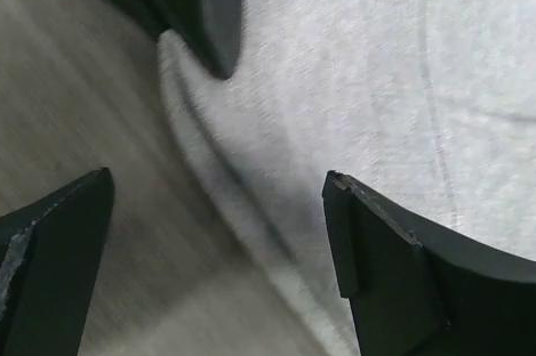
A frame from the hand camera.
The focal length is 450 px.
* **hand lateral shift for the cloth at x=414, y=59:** Right by 9.6 cm
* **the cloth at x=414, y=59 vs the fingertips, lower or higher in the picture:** Higher
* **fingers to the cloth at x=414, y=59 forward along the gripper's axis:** 8.7 cm
